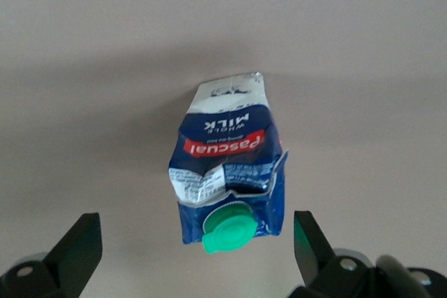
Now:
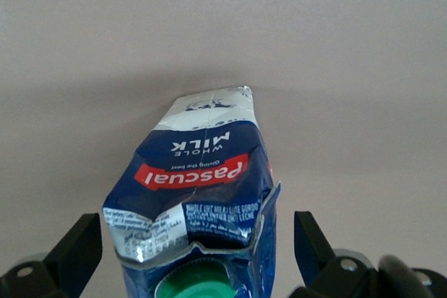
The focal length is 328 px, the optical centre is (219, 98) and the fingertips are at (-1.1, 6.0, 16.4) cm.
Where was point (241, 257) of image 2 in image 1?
[262, 199]
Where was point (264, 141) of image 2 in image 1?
[275, 119]
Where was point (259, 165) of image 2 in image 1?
[272, 138]
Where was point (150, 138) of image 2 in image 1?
[187, 119]
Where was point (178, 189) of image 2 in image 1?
[215, 156]
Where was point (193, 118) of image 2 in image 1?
[218, 103]
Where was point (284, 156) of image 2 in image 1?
[291, 131]
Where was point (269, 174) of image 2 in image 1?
[279, 144]
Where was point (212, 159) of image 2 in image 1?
[237, 134]
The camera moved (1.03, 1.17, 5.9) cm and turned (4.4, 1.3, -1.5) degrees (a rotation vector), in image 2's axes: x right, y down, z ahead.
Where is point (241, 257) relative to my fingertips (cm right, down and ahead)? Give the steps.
Match in image 1: (262, 199)
Lens distortion: small
Corrected for the turn = (262, 199) rotated by (-4.4, -1.3, 1.5) degrees = (252, 228)
Parallax in y = 228 - 257 = -29 px
Pixels from centre = 228 - 98 = 130 px
Depth = (focal length * move down - pixels from centre * move ahead) / parallax = (328 * 1.17 - 130 * 5.9) / (-29) = (383.76 - 767) / (-29) = -383.24 / (-29) = 13.2 cm
Right of the camera = (x - centre x) * depth / focal length = (241 - 219) * 13.2 / 328 = 0.9 cm
Down from the camera = (y - centre y) * depth / focal length = (257 - 98) * 13.2 / 328 = 6.4 cm
From the fingertips = (right, down, depth) - fingertips = (0.9, 6.4, 13.2) - (-1.1, 6.0, 16.4) = (2.0, 0.4, -3.2) cm
If I closed now, would that point be between the fingertips? maybe
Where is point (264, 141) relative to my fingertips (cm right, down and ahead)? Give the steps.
Match in image 1: (275, 119)
Lens distortion: small
Corrected for the turn = (275, 119) rotated by (-4.4, -1.3, 1.5) degrees = (267, 146)
Parallax in y = 146 - 141 = 5 px, too small to triangulate
Estimated depth ~ 32.8 cm
Right of the camera = (x - centre x) * depth / focal length = (264 - 219) * 32.8 / 328 = 4.5 cm
Down from the camera = (y - centre y) * depth / focal length = (141 - 98) * 32.8 / 328 = 4.3 cm
From the fingertips = (right, down, depth) - fingertips = (4.5, 4.3, 32.8) - (-1.1, 6.0, 16.4) = (5.6, -1.7, 16.4) cm
If I closed now, would that point be between the fingertips? no
